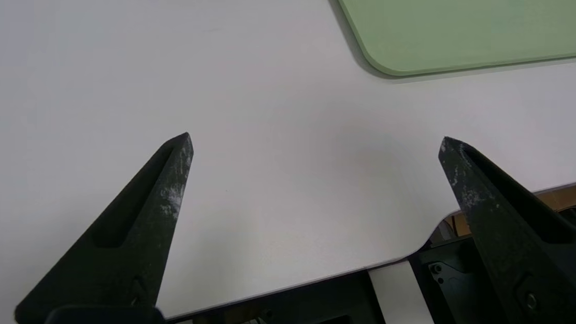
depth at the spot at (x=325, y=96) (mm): 322
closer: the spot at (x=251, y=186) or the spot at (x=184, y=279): spot at (x=184, y=279)
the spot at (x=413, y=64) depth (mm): 354
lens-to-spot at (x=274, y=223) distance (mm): 258
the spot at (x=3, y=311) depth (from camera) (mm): 212
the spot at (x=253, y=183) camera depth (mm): 272
